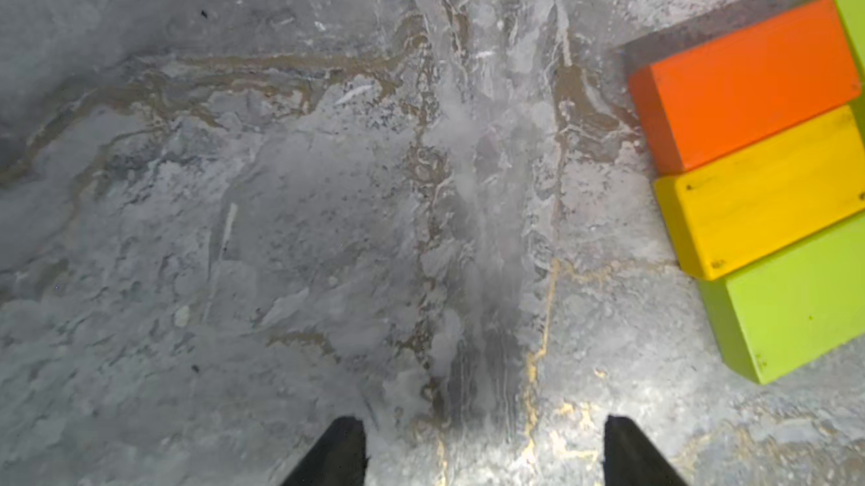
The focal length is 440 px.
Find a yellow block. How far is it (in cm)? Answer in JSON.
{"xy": [789, 185], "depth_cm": 12.4}
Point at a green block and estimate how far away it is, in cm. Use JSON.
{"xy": [811, 296], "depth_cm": 12.4}
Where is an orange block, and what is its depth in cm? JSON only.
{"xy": [728, 93], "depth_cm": 12.3}
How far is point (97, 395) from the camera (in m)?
0.114
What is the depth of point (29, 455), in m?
0.112
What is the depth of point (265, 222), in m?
0.120
